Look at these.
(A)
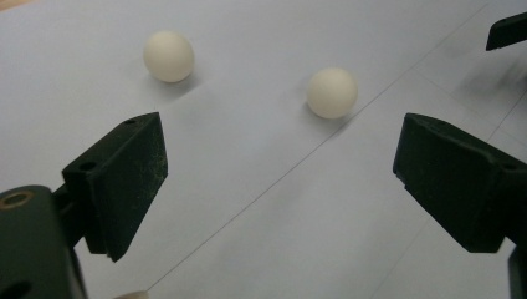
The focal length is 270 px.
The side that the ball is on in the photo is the left.
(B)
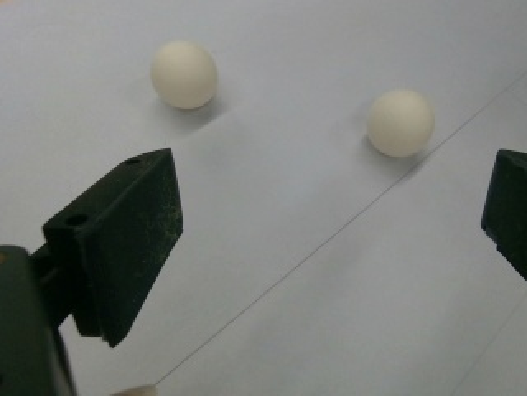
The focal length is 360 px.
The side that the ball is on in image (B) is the left.
